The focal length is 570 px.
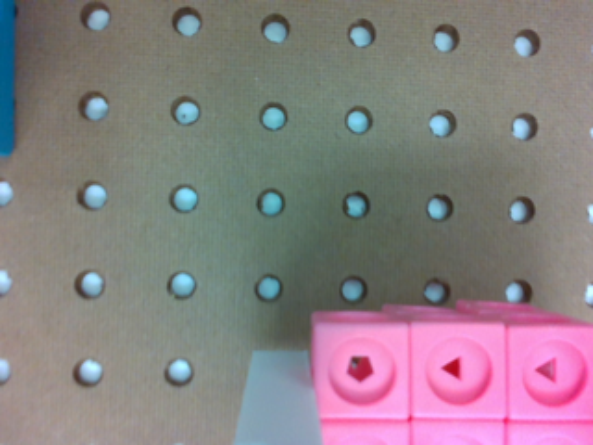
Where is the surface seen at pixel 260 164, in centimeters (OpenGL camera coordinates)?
(-1.1, 1.7, -16.6)

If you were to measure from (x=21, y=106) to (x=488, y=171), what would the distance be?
0.14m

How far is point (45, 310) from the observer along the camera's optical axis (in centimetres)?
16.2

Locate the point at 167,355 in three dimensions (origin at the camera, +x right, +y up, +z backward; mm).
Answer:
(-38, -39, -165)

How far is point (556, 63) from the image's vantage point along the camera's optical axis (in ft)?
0.57

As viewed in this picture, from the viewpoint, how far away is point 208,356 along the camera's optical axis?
0.545 ft

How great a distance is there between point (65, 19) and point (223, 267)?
0.08m

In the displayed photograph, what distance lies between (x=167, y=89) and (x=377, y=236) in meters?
0.07

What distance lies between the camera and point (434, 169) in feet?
0.56

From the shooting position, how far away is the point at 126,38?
16.2 cm

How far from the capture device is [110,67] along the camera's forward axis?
162mm

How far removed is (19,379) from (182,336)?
1.83 inches

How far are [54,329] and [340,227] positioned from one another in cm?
8.6

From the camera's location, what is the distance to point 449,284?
0.17 metres

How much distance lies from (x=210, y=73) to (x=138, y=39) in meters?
0.02

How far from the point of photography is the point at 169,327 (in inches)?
6.49

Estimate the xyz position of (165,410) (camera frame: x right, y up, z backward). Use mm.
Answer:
(-38, -55, -165)

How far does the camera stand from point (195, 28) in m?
0.17
